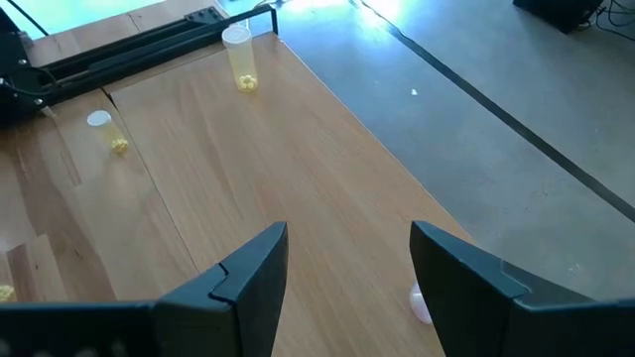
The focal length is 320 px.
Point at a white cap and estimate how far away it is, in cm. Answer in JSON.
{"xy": [236, 34], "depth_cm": 29.4}
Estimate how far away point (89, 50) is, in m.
0.545
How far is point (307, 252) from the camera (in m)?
0.253
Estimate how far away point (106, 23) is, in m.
0.603
